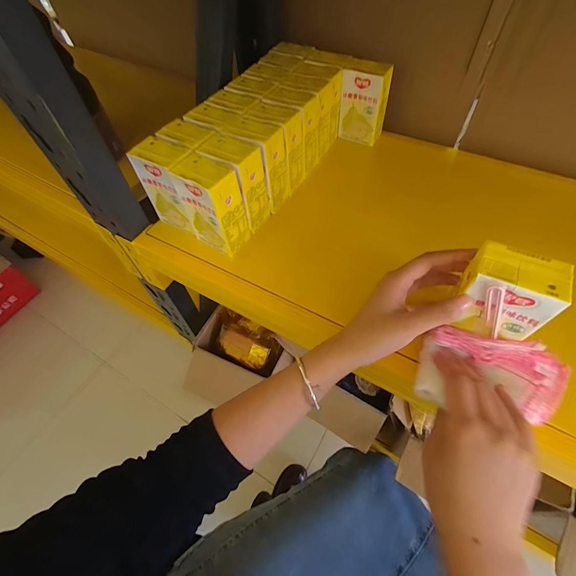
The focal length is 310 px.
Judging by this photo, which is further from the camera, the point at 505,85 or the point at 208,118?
the point at 505,85

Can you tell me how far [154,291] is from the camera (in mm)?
576

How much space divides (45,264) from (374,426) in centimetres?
147.1

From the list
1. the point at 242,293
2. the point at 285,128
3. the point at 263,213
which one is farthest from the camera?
the point at 242,293

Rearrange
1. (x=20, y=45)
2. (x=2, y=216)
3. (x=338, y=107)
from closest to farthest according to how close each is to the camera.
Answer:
(x=20, y=45)
(x=338, y=107)
(x=2, y=216)

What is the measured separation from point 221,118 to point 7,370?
130.1 cm

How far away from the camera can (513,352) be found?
0.285 m

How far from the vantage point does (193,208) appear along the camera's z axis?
0.371 meters

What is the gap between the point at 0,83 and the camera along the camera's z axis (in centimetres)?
29.2

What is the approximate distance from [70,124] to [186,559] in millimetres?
545

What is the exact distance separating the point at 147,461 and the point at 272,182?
0.337m

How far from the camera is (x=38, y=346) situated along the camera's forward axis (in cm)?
122.5

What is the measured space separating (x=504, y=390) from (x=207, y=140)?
0.399 meters

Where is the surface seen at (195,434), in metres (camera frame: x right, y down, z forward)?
(-0.090, 0.143, 0.304)

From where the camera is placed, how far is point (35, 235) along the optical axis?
1.268 meters

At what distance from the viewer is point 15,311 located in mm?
1169

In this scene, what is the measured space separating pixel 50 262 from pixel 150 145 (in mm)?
1301

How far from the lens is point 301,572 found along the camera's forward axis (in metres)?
0.388

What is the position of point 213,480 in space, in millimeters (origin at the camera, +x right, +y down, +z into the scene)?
(-71, 182, 296)

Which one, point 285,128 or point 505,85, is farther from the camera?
point 505,85

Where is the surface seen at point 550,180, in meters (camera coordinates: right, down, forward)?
(0.421, -0.173, 0.502)

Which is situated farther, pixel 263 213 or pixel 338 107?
pixel 338 107

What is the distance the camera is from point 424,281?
0.318 meters
